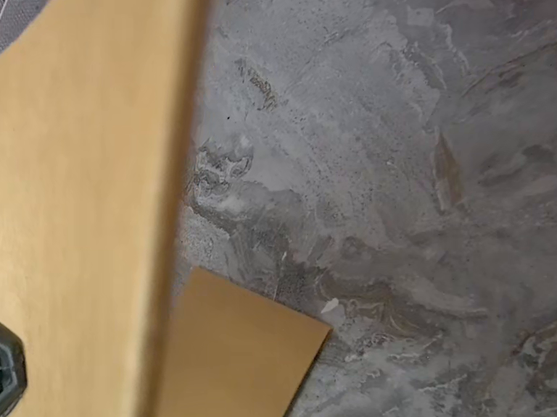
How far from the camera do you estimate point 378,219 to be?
35.9cm

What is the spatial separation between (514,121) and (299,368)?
0.170 m

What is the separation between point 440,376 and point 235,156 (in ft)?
0.948

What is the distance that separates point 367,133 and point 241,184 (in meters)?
0.124

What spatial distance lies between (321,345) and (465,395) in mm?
87

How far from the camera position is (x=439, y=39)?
396 millimetres

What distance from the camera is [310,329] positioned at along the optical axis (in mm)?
349

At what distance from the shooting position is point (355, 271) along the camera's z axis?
0.351 meters

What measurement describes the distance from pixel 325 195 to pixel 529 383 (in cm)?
17.8

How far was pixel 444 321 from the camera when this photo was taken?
0.299 metres

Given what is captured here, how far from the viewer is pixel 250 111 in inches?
20.72

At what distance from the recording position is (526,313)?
278 mm

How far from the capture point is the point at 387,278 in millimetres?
334

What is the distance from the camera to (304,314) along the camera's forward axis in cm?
36.1

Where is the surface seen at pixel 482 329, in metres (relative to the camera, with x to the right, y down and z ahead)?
(0.091, 0.058, 0.285)

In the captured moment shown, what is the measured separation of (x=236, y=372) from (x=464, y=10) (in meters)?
0.264

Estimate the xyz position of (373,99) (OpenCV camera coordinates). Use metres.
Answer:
(0.058, -0.069, 0.411)

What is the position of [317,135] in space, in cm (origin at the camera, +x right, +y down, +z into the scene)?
(2.4, -5.3, 43.9)
